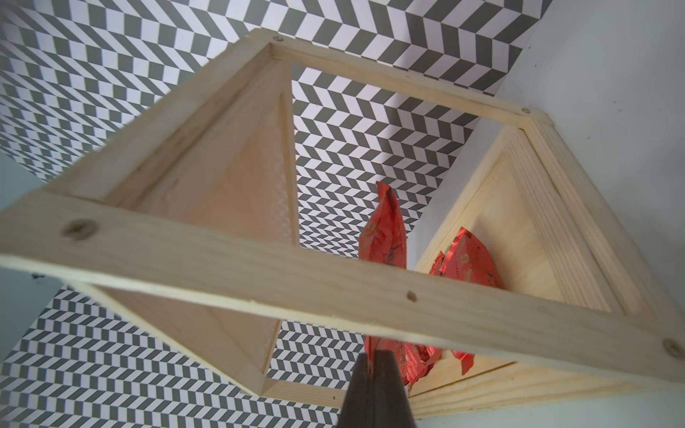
1. Point (591, 288) is how far from the camera, in m?
0.108 metres
2. What's the distance from my viewpoint to point (90, 194), in m?
0.075 metres
3. Point (216, 396) is how far from the camera, in m?
0.618 metres
4. Hey, which is nearer the camera, point (167, 113) or point (565, 57)?
point (167, 113)
5. Compared with point (394, 404), is point (210, 84) closer to the camera?
nope
6. What distance is there between point (90, 194) and point (394, 404), in m?
0.108 metres
7. How far is point (167, 113) away from point (216, 396), in m?
0.745 metres
